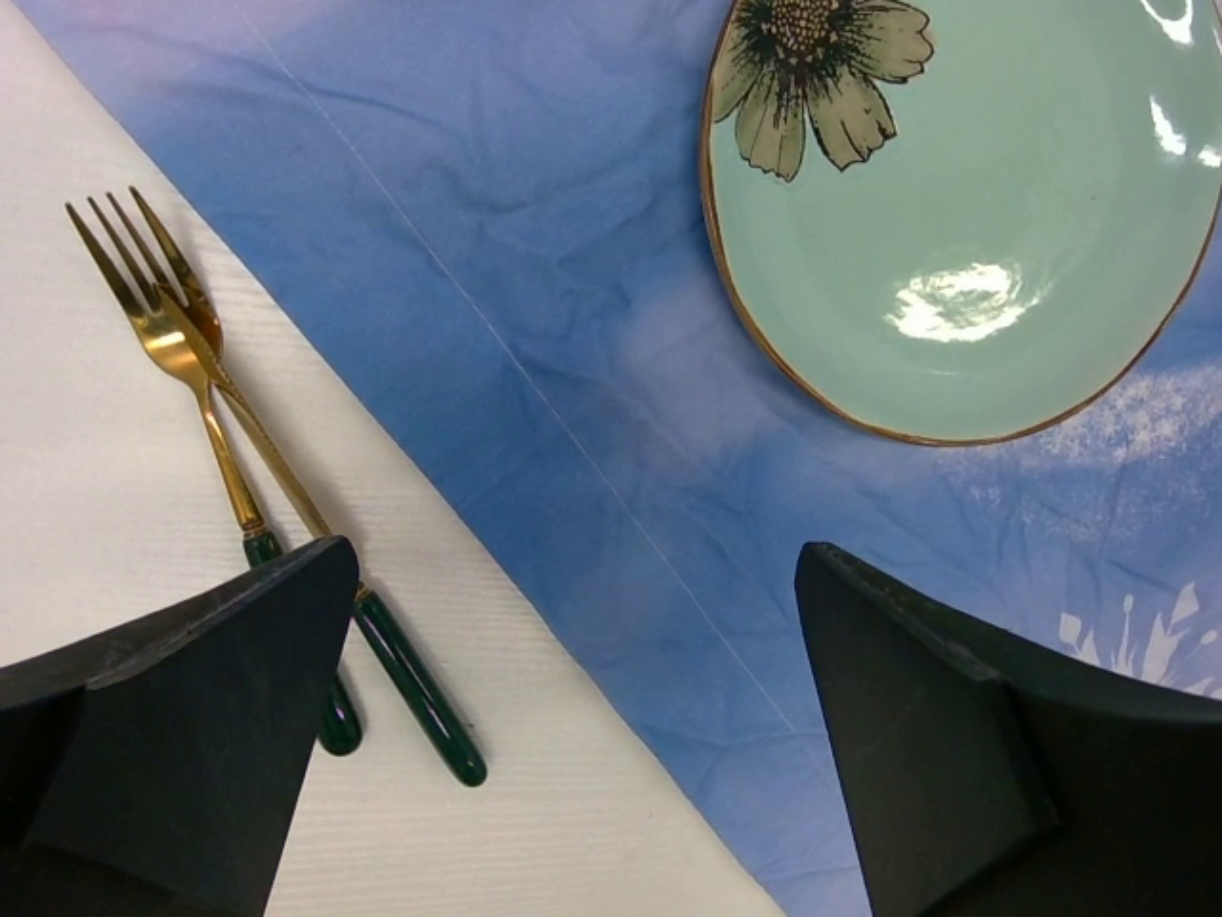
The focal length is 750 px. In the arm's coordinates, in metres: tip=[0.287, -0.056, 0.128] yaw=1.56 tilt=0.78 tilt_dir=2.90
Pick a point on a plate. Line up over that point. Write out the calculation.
Plate: at (955, 211)
Going straight down, the gripper lands at: (516, 479)
Gap right in the picture: about 0.158 m
Gap up in the picture: about 0.095 m
Picture right, in the arm's axes = (cos(yaw), sin(yaw)) = (cos(1.56), sin(1.56)) = (0.011, 1.000)
Picture up, in the arm's axes = (-sin(yaw), cos(yaw)) = (-1.000, 0.011)
Move = gap right * picture right + gap up * picture up = 0.158 * (0.011, 1.000) + 0.095 * (-1.000, 0.011) = (-0.093, 0.159) m
New position = tip + move = (0.287, -0.056) + (-0.093, 0.159) = (0.194, 0.103) m
Length of the move = sqrt((-0.093)^2 + 0.159^2) = 0.184 m
Lined up to begin with (within 0.02 m)? 0.184 >= 0.02, so no
